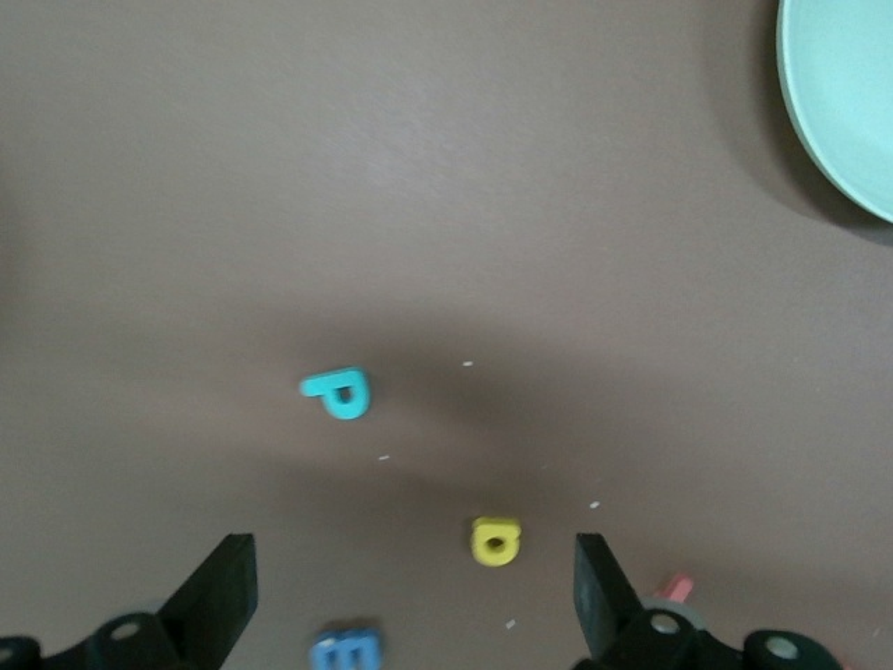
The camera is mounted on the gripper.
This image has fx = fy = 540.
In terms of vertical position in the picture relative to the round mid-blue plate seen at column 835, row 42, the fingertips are further down.
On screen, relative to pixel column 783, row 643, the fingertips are higher.
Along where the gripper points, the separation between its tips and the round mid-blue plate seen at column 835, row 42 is 11.3cm.
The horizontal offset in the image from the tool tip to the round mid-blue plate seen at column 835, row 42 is 19.5cm right.
